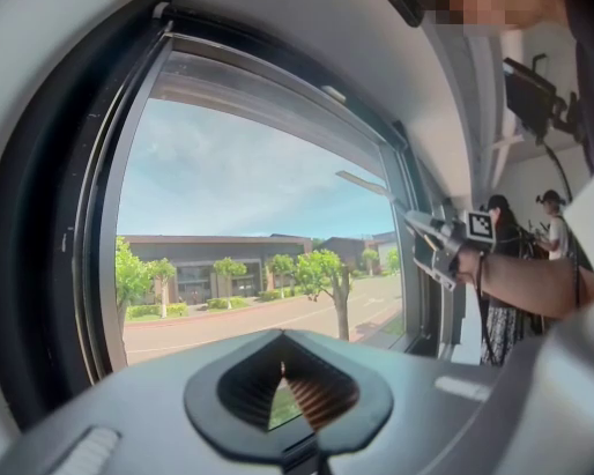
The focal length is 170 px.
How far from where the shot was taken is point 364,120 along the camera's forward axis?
472 mm

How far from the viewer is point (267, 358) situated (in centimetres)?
8.2

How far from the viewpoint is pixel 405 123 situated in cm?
66.9

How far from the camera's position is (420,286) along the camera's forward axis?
56.5 cm

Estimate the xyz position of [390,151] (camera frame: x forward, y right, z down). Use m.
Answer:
(0.634, 0.373, -0.340)

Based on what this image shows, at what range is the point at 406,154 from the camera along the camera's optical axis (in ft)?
2.032

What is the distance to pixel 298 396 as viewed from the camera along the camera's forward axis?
0.085 meters

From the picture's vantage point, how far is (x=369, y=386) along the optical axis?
52 mm

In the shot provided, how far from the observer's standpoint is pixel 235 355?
0.069m

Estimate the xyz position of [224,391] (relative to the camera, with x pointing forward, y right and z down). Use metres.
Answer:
(0.052, -0.028, 0.062)

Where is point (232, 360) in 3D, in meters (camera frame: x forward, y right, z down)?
(0.065, -0.028, 0.056)

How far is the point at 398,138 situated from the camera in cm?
59.1
